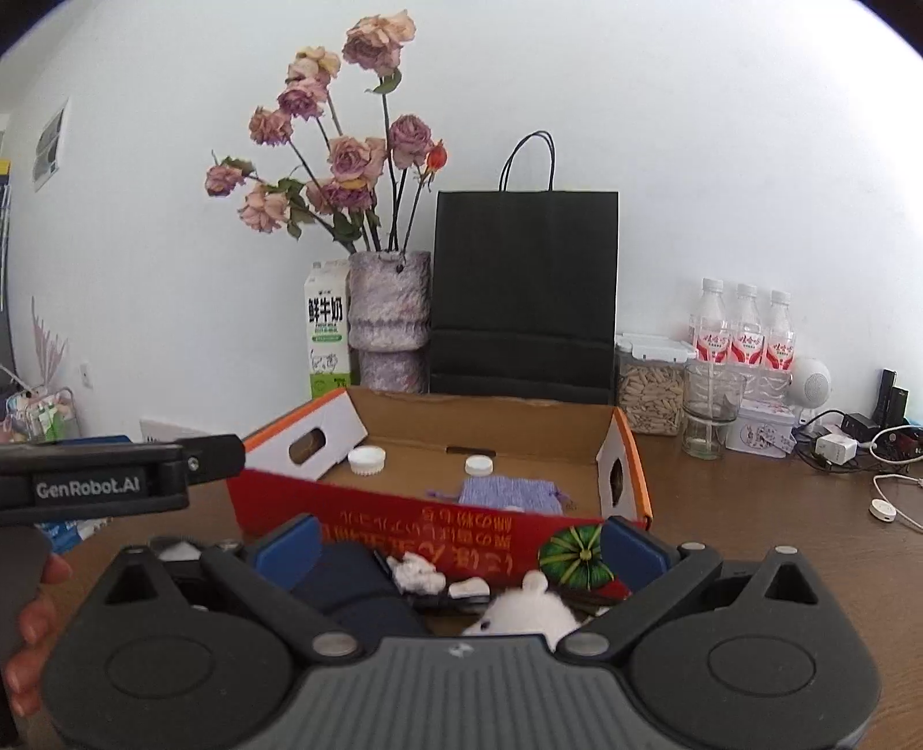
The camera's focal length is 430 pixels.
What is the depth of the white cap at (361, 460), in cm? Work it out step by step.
Actual size ≈ 3.8 cm
Edges: (348, 460), (385, 460)
Apparent size = 385 - 348 = 37 px
Distance = focal length × actual size / apparent size = 430 × 3.8 / 37 = 44.2 cm
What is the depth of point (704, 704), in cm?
3.9
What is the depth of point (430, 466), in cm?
45.6
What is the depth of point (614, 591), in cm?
25.9
